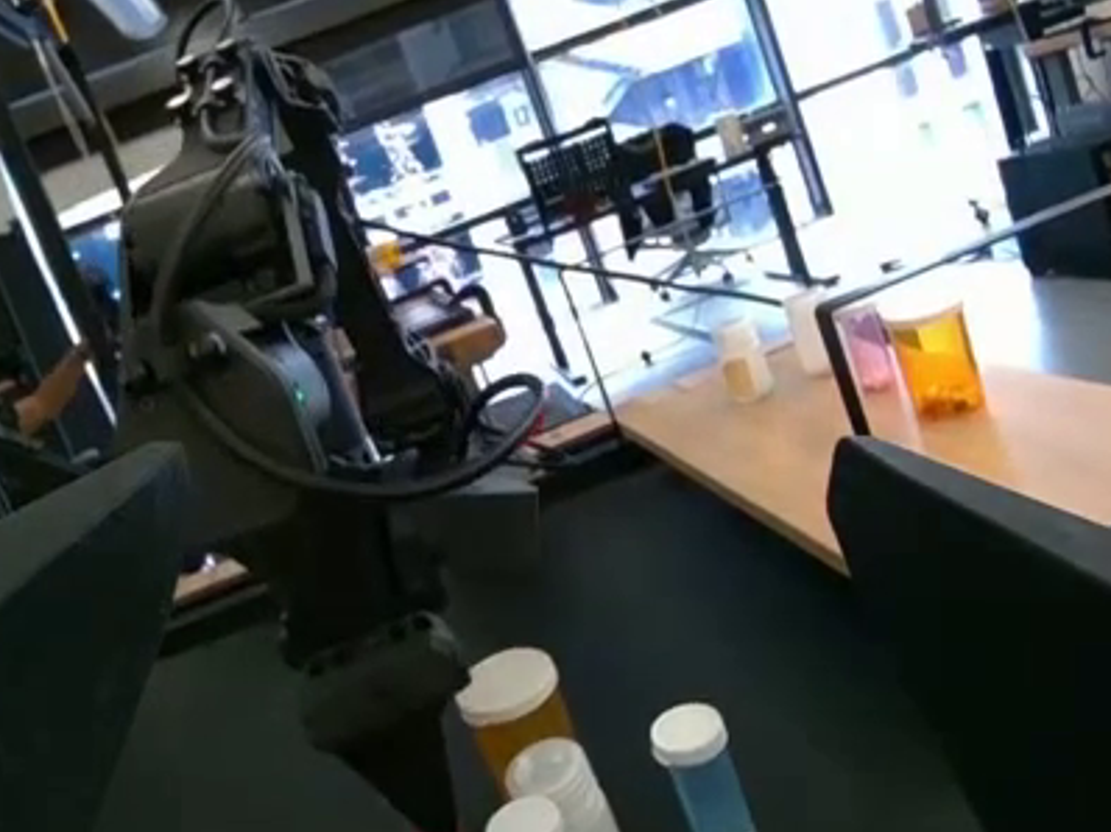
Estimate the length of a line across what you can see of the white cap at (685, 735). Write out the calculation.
True span: about 2.6 cm
Endpoints: (651, 735), (727, 735)
Apparent span = 727 - 651 = 76 px
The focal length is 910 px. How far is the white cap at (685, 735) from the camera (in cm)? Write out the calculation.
Depth = focal length * true span / apparent span = 910 * 2.6 / 76 = 31.1 cm
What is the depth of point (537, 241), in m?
3.663
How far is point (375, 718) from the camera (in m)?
0.289
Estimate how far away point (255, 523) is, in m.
0.278
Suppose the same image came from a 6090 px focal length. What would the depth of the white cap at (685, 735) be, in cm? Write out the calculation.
Depth = focal length * true span / apparent span = 6090 * 2.6 / 76 = 208.3 cm
